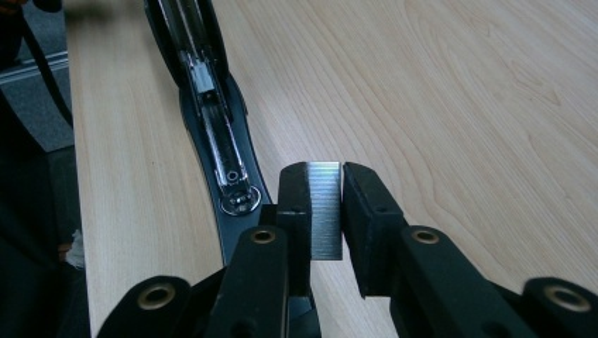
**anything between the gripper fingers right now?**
Yes, a strip of silver staples

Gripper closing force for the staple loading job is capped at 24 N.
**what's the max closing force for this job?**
24 N

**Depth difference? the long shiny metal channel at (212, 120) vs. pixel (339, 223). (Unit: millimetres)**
Roughly 117 millimeters.

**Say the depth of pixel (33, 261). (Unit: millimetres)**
Roughly 238 millimeters.

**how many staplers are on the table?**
One

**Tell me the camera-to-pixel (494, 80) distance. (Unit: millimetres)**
Roughly 290 millimeters.

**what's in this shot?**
A black gripper holds a strip of silver staples over a light wood-grain table, with an opened black stapler lying to the left.

